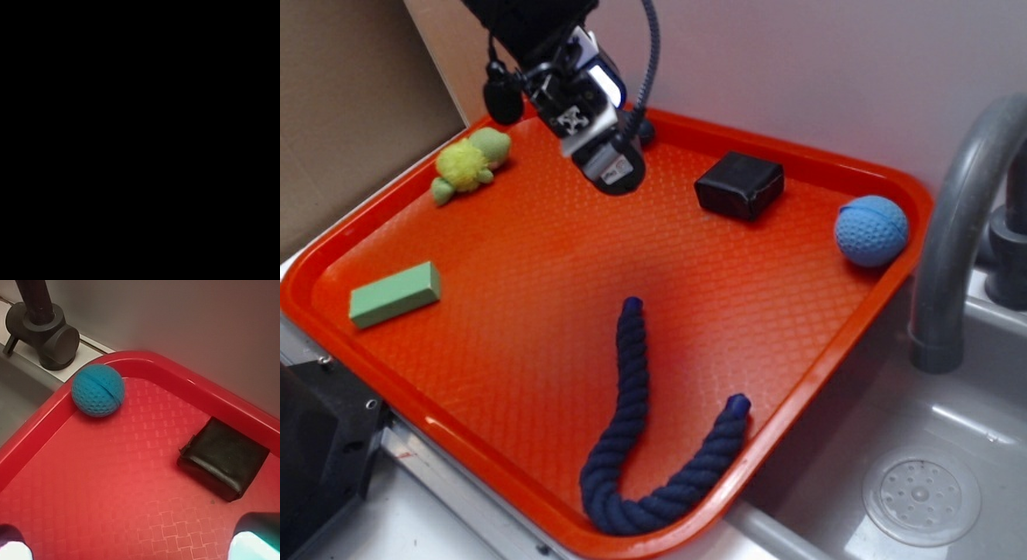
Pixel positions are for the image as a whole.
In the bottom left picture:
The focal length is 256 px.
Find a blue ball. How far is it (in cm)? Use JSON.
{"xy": [97, 390], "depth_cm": 18.2}
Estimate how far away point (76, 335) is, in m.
0.23
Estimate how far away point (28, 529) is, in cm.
17.9
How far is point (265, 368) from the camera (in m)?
0.17
